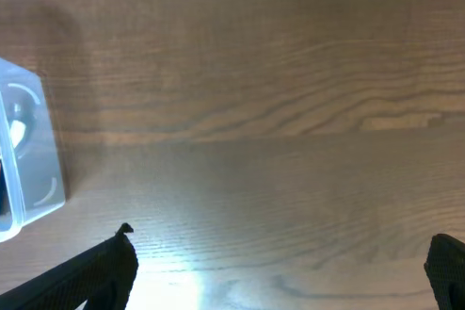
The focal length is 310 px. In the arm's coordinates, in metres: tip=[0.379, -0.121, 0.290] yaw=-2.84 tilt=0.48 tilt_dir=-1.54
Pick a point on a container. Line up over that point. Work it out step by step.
Container: at (27, 126)
Where the gripper would land: (247, 182)
Offset right in the picture ≈ -0.251 m
Offset up in the picture ≈ 0.064 m
Picture right, in the arm's axes = (cos(yaw), sin(yaw)) = (cos(-2.84), sin(-2.84)) = (-0.955, -0.297)
Picture up, in the arm's axes = (-sin(yaw), cos(yaw)) = (0.297, -0.955)
Move = offset right × picture right + offset up × picture up = -0.251 × (-0.955, -0.297) + 0.064 × (0.297, -0.955) = (0.259, 0.013) m
Target = tip + move = (0.379, -0.121) + (0.259, 0.013) = (0.638, -0.108) m
Length of the move = √(0.259² + 0.013²) = 0.259 m
Already lined up (within 0.02 m)? 0.259 ≥ 0.02, so no
